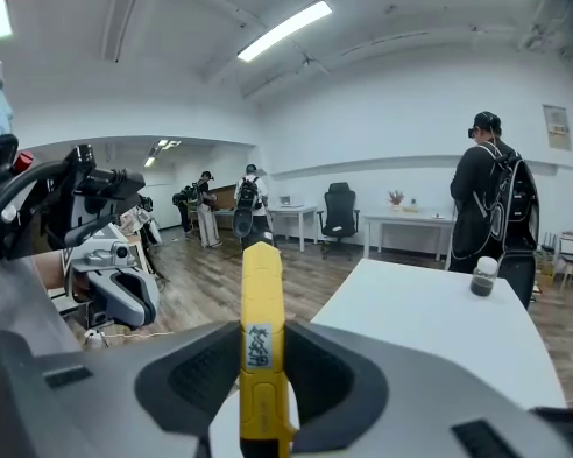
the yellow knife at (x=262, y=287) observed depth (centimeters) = 11
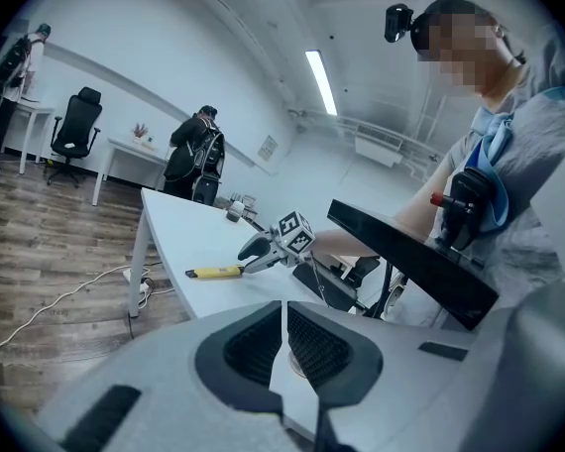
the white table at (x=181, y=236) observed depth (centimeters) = 39
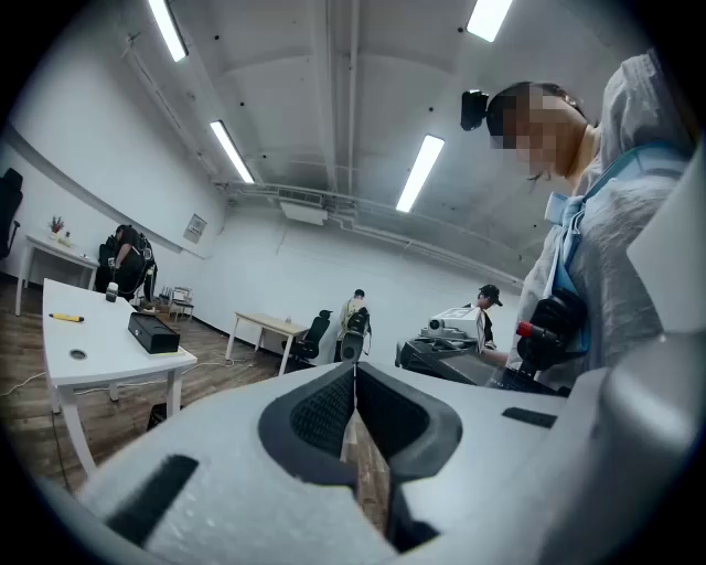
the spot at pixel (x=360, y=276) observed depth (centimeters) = 336
